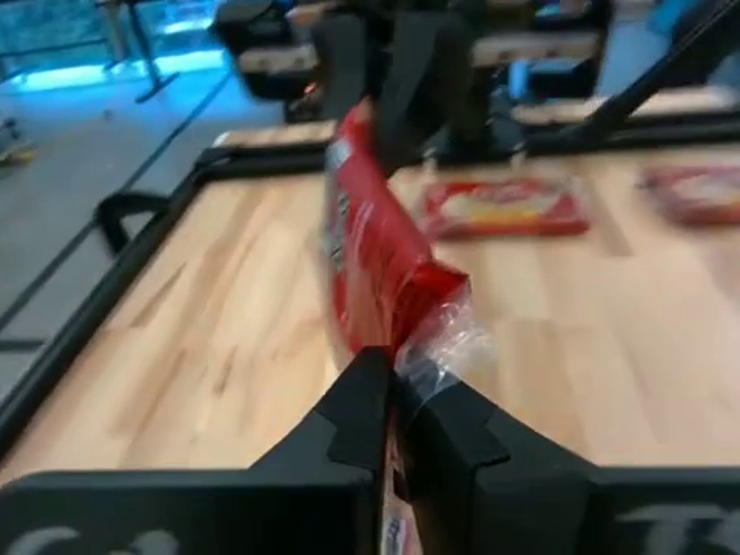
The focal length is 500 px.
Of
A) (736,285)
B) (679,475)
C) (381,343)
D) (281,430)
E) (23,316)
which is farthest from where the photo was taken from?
(23,316)

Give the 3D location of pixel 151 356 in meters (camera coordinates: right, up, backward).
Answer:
(-0.190, -0.069, -0.422)

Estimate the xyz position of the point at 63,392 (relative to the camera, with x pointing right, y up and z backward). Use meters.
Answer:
(-0.254, -0.095, -0.397)

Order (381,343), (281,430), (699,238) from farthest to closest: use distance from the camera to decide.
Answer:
1. (699,238)
2. (281,430)
3. (381,343)

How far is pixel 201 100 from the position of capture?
3.85 m

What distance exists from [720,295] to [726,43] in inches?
12.93

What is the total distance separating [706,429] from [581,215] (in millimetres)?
249

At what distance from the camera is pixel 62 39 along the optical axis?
13.644ft

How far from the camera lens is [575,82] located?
235mm

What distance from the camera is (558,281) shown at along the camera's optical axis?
0.46 m

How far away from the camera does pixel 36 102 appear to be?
4.30m

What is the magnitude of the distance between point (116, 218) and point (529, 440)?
621 millimetres

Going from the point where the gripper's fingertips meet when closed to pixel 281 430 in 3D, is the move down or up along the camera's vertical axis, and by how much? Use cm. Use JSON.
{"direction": "down", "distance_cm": 8.9}

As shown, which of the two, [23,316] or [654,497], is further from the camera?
[23,316]

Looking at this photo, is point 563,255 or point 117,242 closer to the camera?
point 563,255

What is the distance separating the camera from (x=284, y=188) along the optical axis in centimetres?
65.3

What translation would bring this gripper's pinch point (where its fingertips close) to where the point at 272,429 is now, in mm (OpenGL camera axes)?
(-74, -88, -242)

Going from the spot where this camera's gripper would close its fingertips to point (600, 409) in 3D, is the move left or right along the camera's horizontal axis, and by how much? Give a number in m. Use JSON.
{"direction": "right", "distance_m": 0.151}

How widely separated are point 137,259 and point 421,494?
0.52m

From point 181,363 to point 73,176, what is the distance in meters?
3.06

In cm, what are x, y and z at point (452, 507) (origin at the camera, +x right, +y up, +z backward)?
(1.1, -3.1, -6.8)

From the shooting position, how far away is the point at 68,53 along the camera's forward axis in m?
4.22

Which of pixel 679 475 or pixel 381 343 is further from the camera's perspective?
pixel 381 343

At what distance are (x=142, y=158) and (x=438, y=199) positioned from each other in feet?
9.70

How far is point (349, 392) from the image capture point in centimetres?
8.1

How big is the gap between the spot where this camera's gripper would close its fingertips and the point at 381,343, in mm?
7

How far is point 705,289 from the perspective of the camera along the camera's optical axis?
0.43 meters
